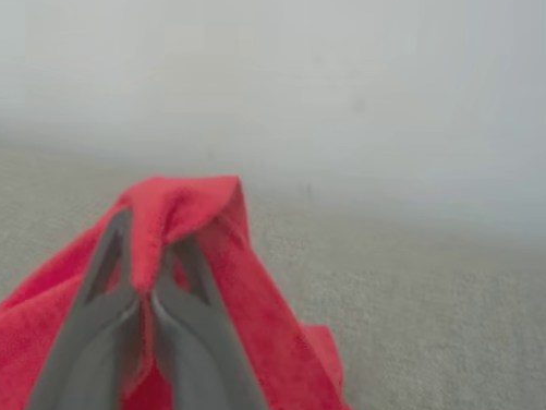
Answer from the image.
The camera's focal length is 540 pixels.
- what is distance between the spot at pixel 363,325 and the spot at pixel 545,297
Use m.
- roughly 0.086 m
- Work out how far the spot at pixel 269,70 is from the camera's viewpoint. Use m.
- roughly 0.418 m
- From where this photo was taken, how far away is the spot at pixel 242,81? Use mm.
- roughly 429 mm
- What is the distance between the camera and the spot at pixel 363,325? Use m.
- roughly 0.250 m
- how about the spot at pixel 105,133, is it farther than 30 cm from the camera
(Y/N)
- Y
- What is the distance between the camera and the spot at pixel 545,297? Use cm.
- roughly 26.9 cm
